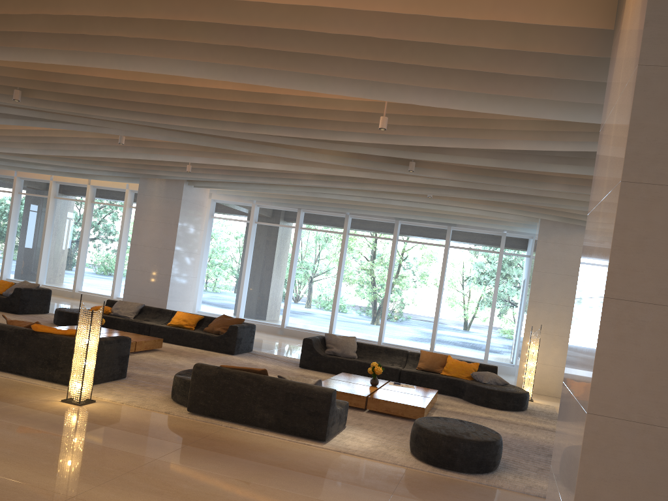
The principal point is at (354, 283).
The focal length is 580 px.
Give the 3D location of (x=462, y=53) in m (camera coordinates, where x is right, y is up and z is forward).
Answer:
(0.92, 1.94, 4.88)

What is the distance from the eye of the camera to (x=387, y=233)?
15511mm

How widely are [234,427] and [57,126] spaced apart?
615 centimetres

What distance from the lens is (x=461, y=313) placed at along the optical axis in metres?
15.0

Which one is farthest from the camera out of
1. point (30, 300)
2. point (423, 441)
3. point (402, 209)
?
point (402, 209)

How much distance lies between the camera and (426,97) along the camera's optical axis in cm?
546

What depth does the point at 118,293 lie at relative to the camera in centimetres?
1749

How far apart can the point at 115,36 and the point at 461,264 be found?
10913mm

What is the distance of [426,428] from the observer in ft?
19.7

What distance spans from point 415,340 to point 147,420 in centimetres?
989

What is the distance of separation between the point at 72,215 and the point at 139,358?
10.6 m

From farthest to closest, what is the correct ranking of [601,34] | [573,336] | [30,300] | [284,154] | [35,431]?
1. [30,300]
2. [284,154]
3. [35,431]
4. [601,34]
5. [573,336]

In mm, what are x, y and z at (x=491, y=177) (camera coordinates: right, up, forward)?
(2051, 1583, 8627)

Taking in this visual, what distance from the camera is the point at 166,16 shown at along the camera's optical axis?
4.93 m

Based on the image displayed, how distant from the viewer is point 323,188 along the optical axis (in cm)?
1209

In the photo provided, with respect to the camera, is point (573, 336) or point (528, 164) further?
point (528, 164)

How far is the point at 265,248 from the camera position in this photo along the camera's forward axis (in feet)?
53.7

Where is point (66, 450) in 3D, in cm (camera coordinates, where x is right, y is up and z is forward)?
(-244, -141, 490)

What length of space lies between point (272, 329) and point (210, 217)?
3743mm

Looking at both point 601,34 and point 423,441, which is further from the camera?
point 423,441

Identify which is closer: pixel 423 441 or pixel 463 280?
pixel 423 441

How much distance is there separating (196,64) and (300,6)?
1.40 m

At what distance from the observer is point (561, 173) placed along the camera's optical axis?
8.25 meters
